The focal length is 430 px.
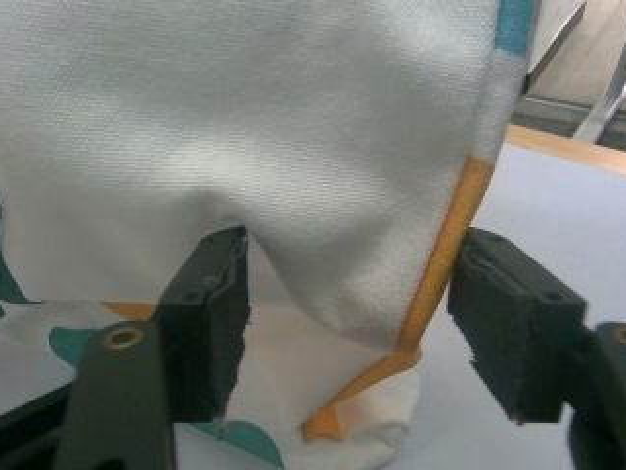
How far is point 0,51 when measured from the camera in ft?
0.299

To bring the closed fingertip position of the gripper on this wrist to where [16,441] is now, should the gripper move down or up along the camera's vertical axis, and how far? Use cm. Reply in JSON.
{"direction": "down", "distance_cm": 2.2}

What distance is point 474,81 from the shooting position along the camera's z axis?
94 millimetres

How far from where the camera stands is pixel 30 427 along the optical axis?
2.49 inches

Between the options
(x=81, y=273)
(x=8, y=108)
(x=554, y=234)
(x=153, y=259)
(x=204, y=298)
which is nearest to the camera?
(x=204, y=298)

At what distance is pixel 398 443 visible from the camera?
0.673ft

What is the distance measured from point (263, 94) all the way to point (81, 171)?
48 mm

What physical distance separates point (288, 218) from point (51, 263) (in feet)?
0.351

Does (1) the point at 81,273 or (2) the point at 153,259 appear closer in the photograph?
(2) the point at 153,259

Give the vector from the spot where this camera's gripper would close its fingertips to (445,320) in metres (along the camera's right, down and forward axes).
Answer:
(0.073, 0.044, 0.151)

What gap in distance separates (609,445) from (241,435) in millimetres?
189

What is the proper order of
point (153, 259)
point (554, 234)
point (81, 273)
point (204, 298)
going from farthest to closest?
point (554, 234) → point (81, 273) → point (153, 259) → point (204, 298)

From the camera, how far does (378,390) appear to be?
0.205 metres

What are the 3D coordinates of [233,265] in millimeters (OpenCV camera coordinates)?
(-16, 6, 87)

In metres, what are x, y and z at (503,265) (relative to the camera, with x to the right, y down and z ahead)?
(0.037, 0.006, 0.083)

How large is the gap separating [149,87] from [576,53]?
2111 millimetres

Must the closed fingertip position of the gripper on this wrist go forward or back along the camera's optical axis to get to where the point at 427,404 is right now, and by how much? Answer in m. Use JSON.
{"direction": "forward", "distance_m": 0.116}

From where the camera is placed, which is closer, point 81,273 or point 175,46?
point 175,46

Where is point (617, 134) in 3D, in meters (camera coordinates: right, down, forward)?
(0.988, -0.327, 1.368)

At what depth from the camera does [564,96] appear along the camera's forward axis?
152.9 cm

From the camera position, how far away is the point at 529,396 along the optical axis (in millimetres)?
75

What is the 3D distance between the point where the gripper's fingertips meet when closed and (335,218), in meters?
0.022

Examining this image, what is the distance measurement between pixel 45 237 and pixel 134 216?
5.2 cm

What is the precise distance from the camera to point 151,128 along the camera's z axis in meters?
0.095

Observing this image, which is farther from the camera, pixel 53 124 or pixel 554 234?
pixel 554 234

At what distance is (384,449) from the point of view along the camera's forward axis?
205 mm

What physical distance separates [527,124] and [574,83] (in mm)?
329
